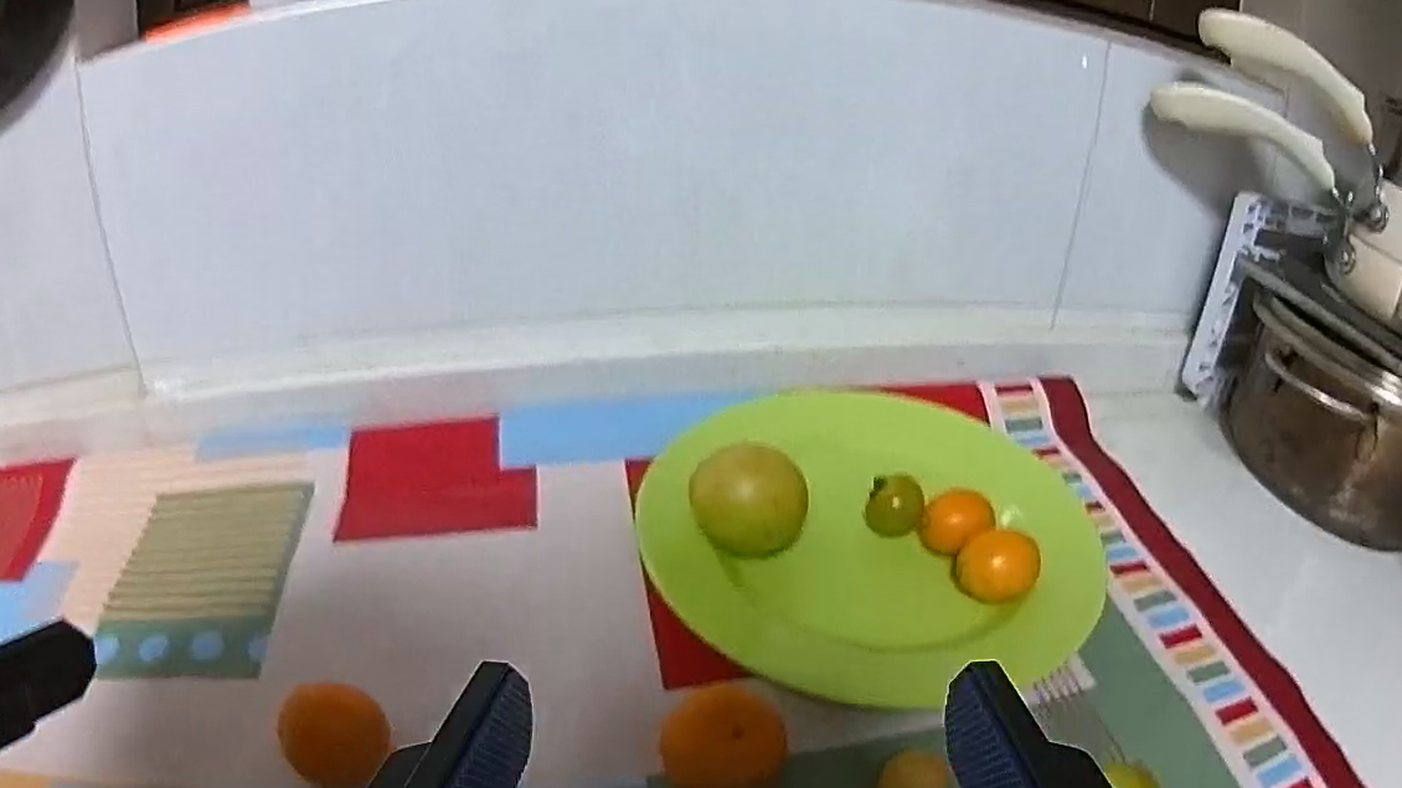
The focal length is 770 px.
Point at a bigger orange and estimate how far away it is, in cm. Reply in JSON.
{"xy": [723, 740], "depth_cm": 23.0}
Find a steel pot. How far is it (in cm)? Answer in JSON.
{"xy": [1330, 432], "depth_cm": 36.3}
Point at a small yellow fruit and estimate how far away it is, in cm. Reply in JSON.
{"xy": [910, 779], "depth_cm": 23.2}
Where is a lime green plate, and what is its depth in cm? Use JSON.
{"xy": [854, 617], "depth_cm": 31.6}
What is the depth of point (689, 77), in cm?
34.9
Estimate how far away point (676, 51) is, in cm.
33.9
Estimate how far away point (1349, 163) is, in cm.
37.4
